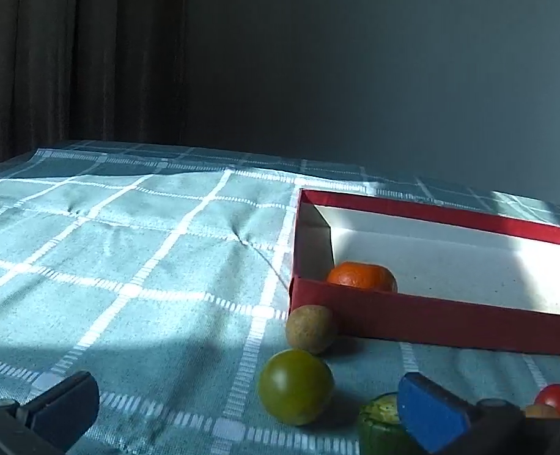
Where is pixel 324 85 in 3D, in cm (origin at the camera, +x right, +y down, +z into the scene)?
(13.0, -40.4, 125.0)

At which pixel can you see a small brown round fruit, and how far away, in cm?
(311,330), 23.6 cm

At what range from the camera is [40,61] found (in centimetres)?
80.4

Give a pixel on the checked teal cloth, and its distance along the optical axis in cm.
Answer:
[48, 257], 31.4 cm

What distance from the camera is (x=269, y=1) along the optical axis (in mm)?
1228

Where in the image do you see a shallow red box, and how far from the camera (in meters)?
(476, 327), 0.257 meters

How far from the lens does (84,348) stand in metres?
0.220

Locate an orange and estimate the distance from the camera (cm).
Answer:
(363, 275), 26.8 cm

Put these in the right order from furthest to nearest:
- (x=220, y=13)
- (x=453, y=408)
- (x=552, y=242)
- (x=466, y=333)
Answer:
(x=220, y=13), (x=552, y=242), (x=466, y=333), (x=453, y=408)

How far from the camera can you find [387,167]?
1.260 metres

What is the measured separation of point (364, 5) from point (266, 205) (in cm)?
93.8

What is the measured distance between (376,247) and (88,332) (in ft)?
0.833

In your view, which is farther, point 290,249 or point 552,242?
point 552,242

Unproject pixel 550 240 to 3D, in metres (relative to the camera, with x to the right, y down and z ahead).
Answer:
(0.289, 0.008, 0.425)

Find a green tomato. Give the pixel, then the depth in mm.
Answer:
(297, 388), 183 mm

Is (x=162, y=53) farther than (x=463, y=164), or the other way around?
(x=162, y=53)

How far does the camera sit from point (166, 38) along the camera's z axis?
1286 mm

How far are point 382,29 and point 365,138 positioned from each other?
0.318m

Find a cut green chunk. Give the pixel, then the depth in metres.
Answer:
(384,437), 0.153 metres

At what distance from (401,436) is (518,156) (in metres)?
1.175

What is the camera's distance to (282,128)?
52.11 inches

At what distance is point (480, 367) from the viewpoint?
24.8 centimetres

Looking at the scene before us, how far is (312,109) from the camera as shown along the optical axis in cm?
128.0
